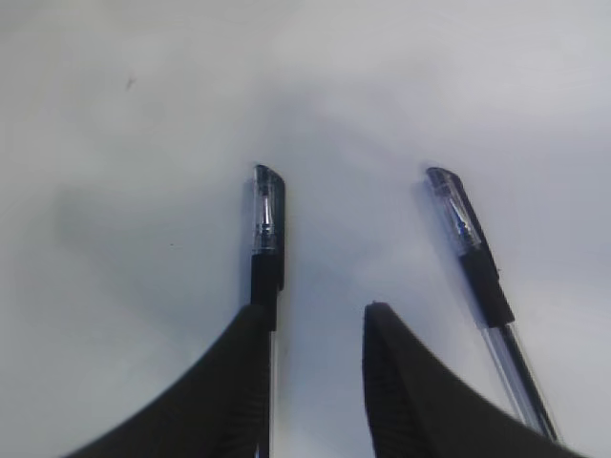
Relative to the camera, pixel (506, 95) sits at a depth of 8.4 in.
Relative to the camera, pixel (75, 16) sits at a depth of 8.8 in.
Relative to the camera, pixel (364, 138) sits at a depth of 8.2 in.
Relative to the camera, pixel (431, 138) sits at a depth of 8.2 in.
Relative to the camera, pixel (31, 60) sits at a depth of 8.5 in.
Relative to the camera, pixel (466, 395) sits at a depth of 3.1 in.
